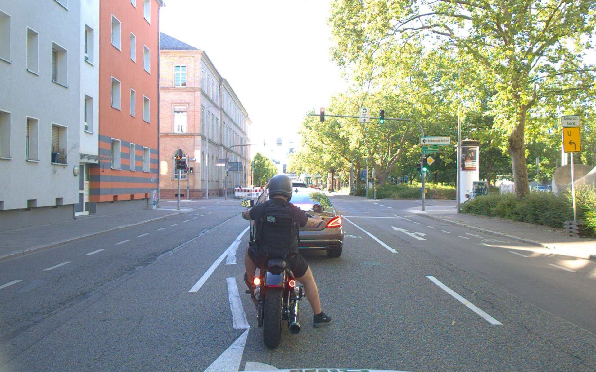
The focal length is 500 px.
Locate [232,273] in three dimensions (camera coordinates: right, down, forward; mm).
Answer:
(-1209, 1498, 8656)

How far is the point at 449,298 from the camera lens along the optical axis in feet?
22.5

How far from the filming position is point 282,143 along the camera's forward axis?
5197cm

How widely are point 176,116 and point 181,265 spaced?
4056cm

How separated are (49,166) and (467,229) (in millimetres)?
15197

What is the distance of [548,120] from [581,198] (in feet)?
22.8

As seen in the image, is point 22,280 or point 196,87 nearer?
point 22,280

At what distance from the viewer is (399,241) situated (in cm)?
1359

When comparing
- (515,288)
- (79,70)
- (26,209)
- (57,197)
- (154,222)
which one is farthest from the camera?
(154,222)

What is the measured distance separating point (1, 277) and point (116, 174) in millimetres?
15827

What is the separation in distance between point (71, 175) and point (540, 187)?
17.7 m

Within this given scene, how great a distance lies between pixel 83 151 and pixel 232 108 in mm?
51799

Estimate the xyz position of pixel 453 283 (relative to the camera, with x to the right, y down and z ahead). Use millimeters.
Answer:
(2387, 1515, 7915)

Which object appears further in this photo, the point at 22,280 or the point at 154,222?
the point at 154,222

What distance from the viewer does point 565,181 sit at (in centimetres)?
1834

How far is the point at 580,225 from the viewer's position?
14856mm

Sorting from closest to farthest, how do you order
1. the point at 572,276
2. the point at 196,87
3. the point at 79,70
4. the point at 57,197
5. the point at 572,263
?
the point at 572,276, the point at 572,263, the point at 57,197, the point at 79,70, the point at 196,87

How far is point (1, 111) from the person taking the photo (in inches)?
565

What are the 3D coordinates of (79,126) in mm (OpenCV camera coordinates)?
(-8733, -2123, 19625)

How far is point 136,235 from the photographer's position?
50.8 feet

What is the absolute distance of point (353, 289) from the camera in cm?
740

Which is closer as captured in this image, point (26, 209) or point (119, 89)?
point (26, 209)

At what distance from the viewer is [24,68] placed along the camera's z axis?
51.2ft
